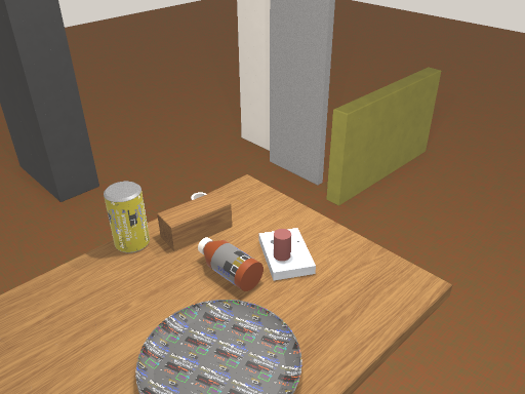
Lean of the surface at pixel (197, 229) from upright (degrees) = 0
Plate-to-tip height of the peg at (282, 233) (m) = 0.049
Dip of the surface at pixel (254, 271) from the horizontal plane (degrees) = 90
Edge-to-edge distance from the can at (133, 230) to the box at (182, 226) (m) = 0.021
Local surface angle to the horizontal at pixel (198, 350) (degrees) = 0
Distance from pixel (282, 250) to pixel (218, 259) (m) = 0.112
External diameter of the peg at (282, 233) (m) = 0.031
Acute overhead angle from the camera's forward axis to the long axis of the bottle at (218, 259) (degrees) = 46
